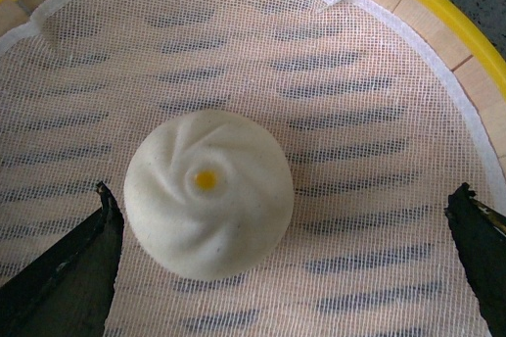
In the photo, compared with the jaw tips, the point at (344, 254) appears lower.
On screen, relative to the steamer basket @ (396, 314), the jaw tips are higher.
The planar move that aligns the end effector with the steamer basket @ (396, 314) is 4.4 cm to the right and 5.5 cm down.
